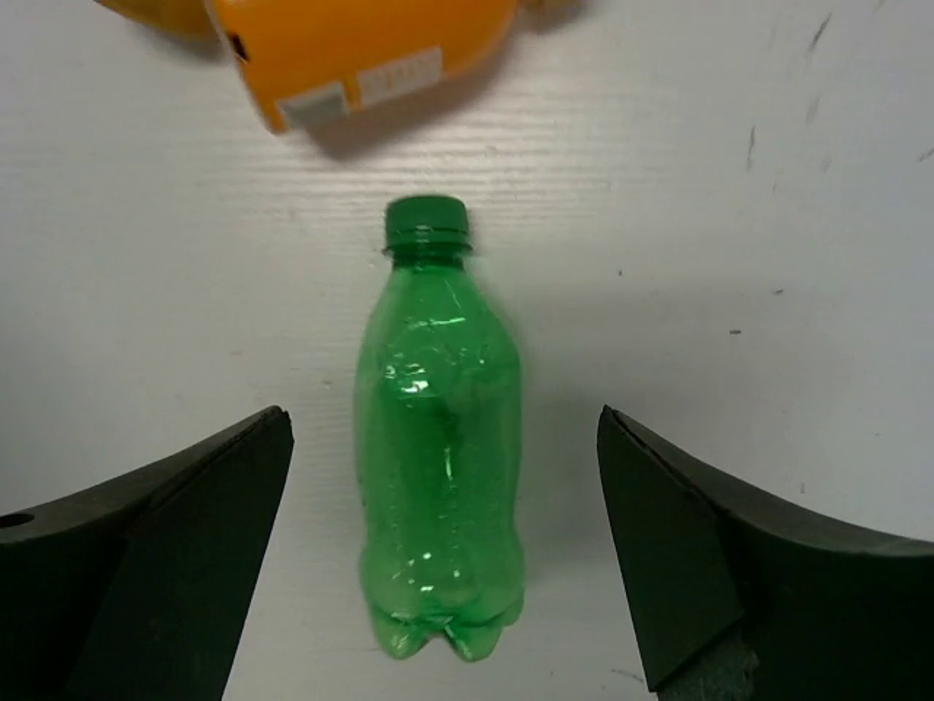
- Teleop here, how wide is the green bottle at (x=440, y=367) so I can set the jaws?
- Best guess: 6.3 centimeters.
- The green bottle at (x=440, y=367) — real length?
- It's 15.3 centimeters long.
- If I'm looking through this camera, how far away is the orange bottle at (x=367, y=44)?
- Its depth is about 15.6 centimeters.
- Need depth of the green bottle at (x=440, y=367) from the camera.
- That's 20.0 centimeters.
